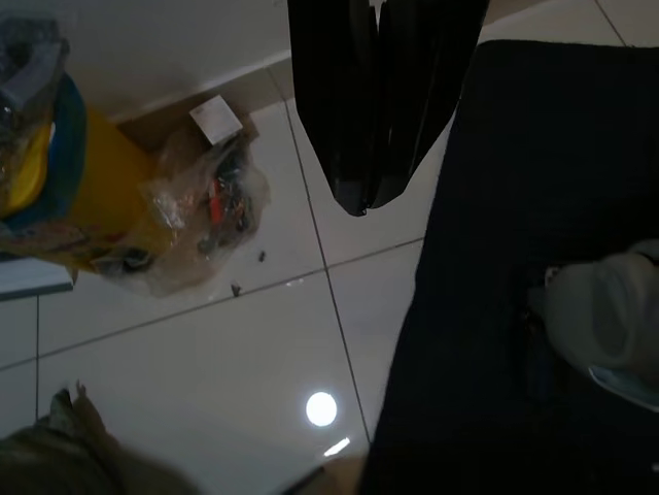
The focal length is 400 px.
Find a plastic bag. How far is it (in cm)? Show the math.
Pixel: (207, 203)
Edge pixels: (147, 291), (240, 139)
Size in pixels = √((240 − 147)² + (291 − 139)²) = 178 px
True size ≈ 34.1 cm
Distance from the camera = focal length × true size ÷ size in pixels = 400 × 34.1 ÷ 178 = 76.6 cm
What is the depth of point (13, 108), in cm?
46.4
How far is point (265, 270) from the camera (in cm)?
73.5
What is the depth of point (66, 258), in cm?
64.8
